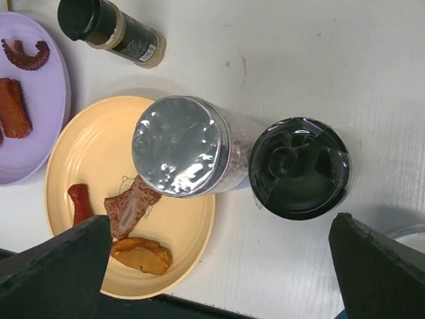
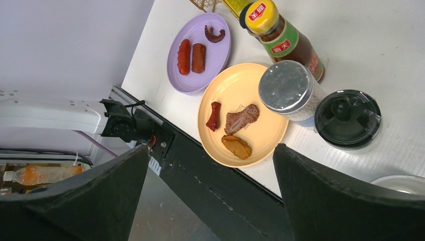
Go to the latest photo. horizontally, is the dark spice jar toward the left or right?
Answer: Right.
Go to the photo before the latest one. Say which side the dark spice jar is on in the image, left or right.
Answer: Left.
